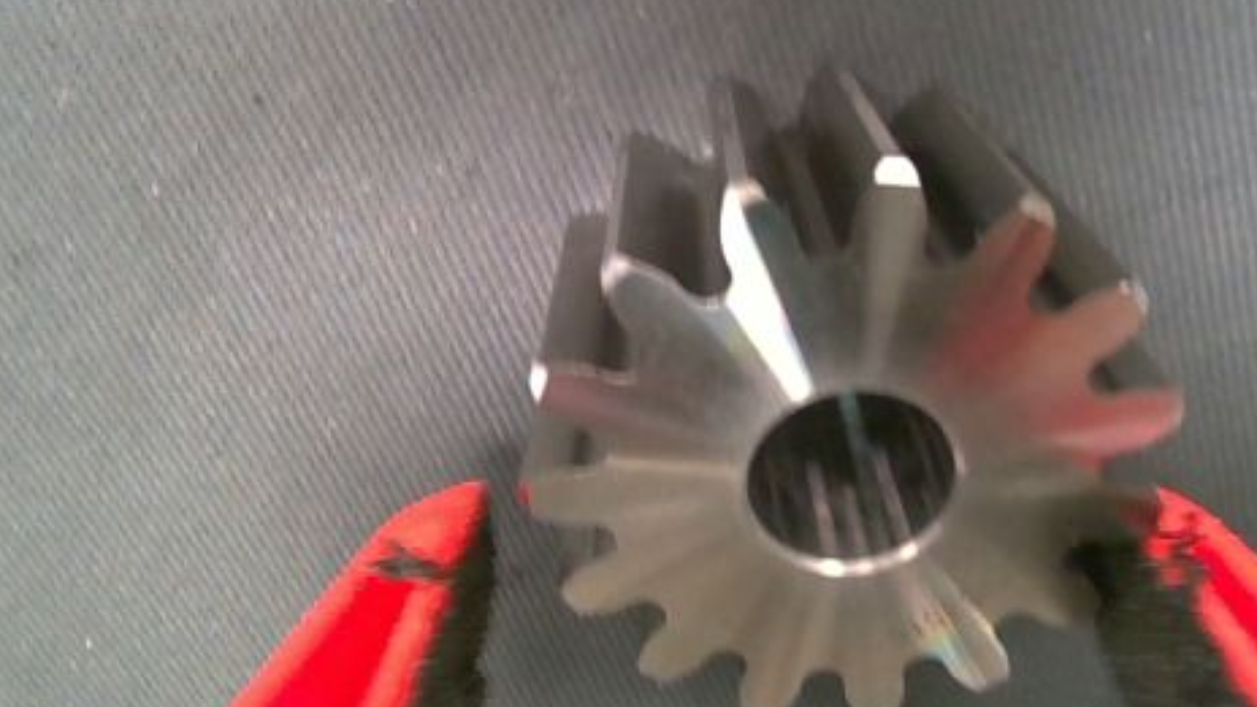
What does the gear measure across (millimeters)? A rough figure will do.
Approx. 49 mm
